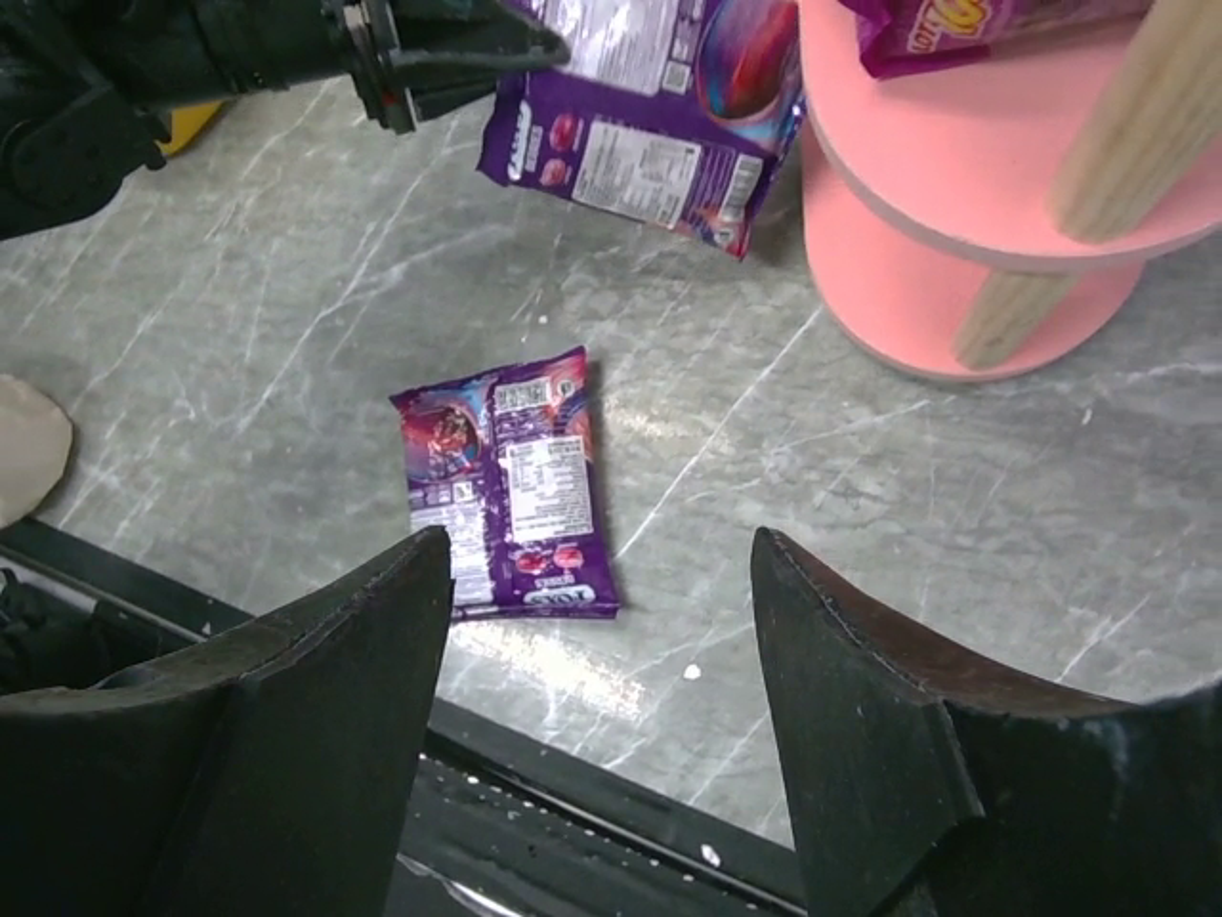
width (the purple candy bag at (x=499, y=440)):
11.6 centimeters
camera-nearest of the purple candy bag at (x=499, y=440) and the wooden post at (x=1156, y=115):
The wooden post
